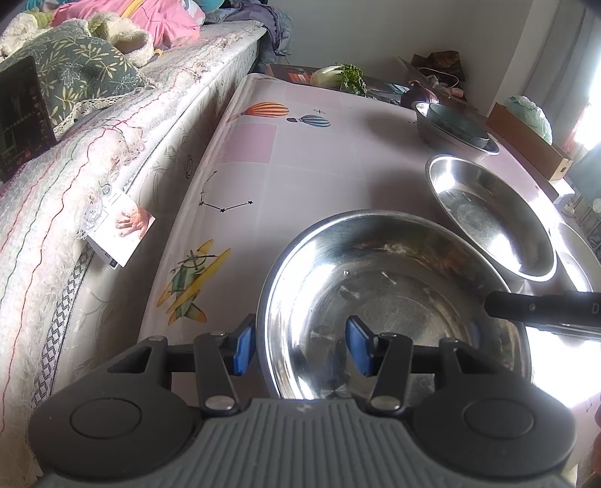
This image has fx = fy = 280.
What is the depth value of the bench at pixel (300, 169)?
=> 289 mm
I'd like to know which is nearer the camera: point (267, 38) or the quilted cover at pixel (94, 158).
=> the quilted cover at pixel (94, 158)
What's the depth to point (268, 404)?
=> 61 mm
How far does the camera sit from point (475, 264)?
=> 188 mm
How much distance separates the camera from point (295, 51)?
=> 1487 mm
Straight-line distance, point (475, 264) to the quilted cover at pixel (94, 158)?
=> 305 mm
How much distance separates the camera from point (317, 59)?
=> 1535 mm
How do point (435, 32) and point (343, 123) compare, which is closer to the camera?
=> point (343, 123)
